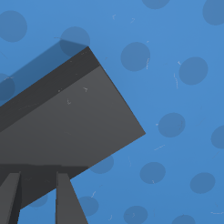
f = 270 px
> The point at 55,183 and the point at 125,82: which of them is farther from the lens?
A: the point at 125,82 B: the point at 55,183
A
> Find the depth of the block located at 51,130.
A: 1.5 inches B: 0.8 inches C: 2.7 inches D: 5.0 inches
D
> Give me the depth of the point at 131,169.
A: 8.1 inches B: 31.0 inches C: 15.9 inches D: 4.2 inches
A
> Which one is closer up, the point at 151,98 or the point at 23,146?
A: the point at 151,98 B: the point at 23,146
B
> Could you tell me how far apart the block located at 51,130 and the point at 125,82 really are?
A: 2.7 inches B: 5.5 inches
A
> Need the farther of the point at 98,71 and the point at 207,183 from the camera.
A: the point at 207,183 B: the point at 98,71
A
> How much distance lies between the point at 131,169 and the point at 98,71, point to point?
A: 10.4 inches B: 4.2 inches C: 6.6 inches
B
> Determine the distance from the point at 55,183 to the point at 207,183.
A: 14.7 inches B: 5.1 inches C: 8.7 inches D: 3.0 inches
B
